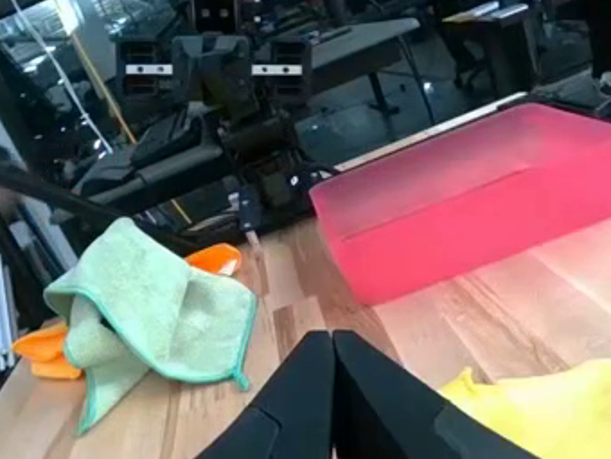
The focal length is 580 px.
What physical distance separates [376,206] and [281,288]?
0.473 feet

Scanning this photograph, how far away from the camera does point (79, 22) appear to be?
3.612 meters

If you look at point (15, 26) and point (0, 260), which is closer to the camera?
point (0, 260)

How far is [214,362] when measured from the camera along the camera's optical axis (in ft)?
1.623

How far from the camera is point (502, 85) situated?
2976 millimetres

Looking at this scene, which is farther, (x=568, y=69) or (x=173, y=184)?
(x=568, y=69)

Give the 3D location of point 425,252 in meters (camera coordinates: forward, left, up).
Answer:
(0.483, -0.097, -0.020)

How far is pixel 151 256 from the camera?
57.8 cm

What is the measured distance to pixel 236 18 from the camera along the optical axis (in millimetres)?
597

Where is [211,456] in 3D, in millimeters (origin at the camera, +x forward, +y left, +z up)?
(61, 10, -24)

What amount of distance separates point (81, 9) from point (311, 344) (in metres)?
4.002

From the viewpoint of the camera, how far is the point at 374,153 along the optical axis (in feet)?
2.993

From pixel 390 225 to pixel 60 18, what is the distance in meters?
3.730

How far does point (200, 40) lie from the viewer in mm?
578

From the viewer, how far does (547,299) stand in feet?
1.372

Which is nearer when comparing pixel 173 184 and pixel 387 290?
pixel 387 290

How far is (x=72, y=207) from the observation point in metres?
0.738

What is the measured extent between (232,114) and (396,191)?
0.212 metres

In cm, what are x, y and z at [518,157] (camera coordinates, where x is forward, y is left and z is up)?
(63.3, -22.6, 7.6)

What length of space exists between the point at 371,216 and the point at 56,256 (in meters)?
0.421

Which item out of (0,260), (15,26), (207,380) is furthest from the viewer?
(15,26)

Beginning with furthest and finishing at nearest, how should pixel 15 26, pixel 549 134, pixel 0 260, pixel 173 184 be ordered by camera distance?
pixel 15 26, pixel 173 184, pixel 0 260, pixel 549 134

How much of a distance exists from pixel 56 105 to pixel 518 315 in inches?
150.61
